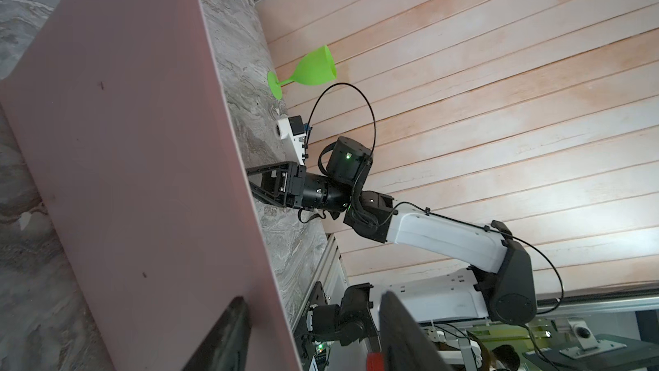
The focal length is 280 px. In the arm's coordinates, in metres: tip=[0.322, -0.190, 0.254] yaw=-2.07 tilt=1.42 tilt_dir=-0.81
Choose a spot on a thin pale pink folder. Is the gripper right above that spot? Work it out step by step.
Thin pale pink folder: at (112, 94)
Going straight down, the gripper lands at: (277, 317)
Gap right in the picture ≈ -0.066 m
Gap up in the picture ≈ 0.073 m
Picture right, in the arm's axes = (cos(yaw), sin(yaw)) = (cos(-2.07), sin(-2.07)) = (-0.479, -0.878)
Picture up, in the arm's axes = (-sin(yaw), cos(yaw)) = (0.878, -0.479)
Move = gap right · picture right + gap up · picture up = -0.066 · (-0.479, -0.878) + 0.073 · (0.878, -0.479) = (0.096, 0.023) m
Goal = tip + move = (0.322, -0.190) + (0.096, 0.023) = (0.418, -0.167) m
Length of the move = √(0.096² + 0.023²) = 0.099 m
Lined up (within 0.02 m)? 0.099 ≥ 0.02, so no
